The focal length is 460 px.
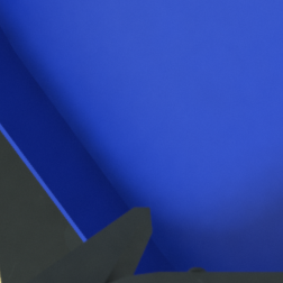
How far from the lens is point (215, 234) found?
31.1 cm

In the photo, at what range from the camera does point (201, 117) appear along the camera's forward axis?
0.288m

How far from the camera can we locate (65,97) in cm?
34.1

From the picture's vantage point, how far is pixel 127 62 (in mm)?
305

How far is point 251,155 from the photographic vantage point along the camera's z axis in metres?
0.277

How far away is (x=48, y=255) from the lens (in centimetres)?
40.9

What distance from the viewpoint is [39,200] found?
0.393m
